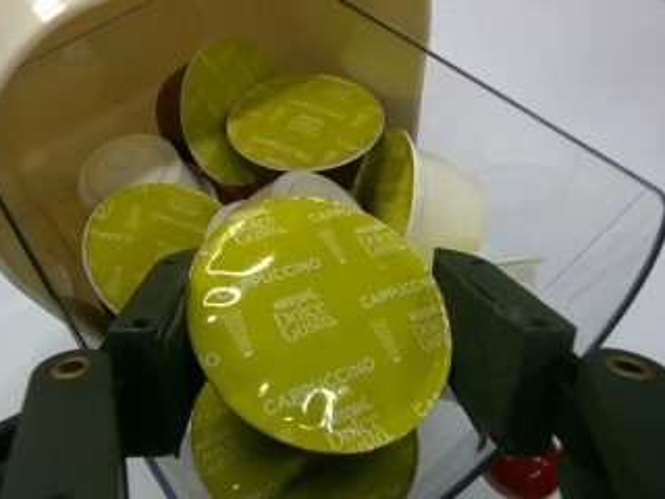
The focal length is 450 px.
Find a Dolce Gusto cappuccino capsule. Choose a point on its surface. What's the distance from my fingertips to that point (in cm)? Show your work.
Where the fingertips would meet: at (323, 275), depth ≈ 11.2 cm
Dolce Gusto cappuccino capsule: at (316, 317), depth ≈ 8.2 cm
Ahead = object depth − fingertip depth = 8.2 − 11.2 = -3.0 cm
Right of the fingertips ≈ -0.4 cm
Down from the fingertips ≈ 0.6 cm
Straight-line distance = √(ahead² + right² + down²) = √((-3.0)² + (-0.4)² + 0.6²) = 3.1 cm
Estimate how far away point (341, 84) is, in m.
0.161
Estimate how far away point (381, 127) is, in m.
0.147
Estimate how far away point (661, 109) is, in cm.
32.3
